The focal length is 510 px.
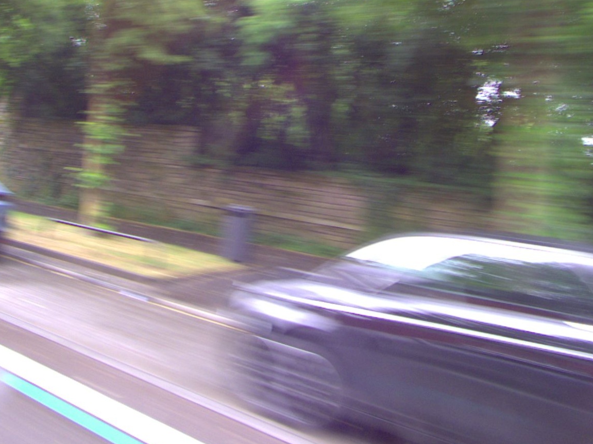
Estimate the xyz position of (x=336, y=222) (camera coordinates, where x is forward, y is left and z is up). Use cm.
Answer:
(1300, -101, -1)

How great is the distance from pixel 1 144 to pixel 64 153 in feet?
14.5

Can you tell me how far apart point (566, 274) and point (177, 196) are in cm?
1391

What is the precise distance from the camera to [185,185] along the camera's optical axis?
51.9ft

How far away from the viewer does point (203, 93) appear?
57.0 feet

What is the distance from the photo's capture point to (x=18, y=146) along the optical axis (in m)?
20.7

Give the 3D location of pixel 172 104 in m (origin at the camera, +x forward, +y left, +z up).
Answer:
(18.36, 4.55, 4.15)

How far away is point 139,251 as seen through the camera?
9599 mm

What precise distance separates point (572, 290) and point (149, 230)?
1236 centimetres

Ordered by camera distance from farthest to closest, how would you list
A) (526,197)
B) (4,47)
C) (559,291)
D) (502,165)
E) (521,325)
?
(4,47) > (502,165) > (526,197) > (521,325) > (559,291)

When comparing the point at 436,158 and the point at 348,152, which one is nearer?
the point at 436,158

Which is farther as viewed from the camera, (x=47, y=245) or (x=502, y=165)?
(x=502, y=165)

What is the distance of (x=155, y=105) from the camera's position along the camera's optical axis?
66.7ft

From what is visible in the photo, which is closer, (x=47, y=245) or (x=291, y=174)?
(x=47, y=245)

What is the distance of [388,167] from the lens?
13258 millimetres

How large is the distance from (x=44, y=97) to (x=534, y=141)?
20620 mm

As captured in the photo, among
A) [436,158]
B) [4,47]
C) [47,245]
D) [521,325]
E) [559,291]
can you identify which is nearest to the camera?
[559,291]

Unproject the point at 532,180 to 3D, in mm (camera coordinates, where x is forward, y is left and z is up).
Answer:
(5912, -2722, 466)

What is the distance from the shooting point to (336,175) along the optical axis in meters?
13.8

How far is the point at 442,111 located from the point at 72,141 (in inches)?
529

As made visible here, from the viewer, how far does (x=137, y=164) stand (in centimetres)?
1696

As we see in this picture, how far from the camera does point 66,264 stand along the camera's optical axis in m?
8.33

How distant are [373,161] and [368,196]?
173cm
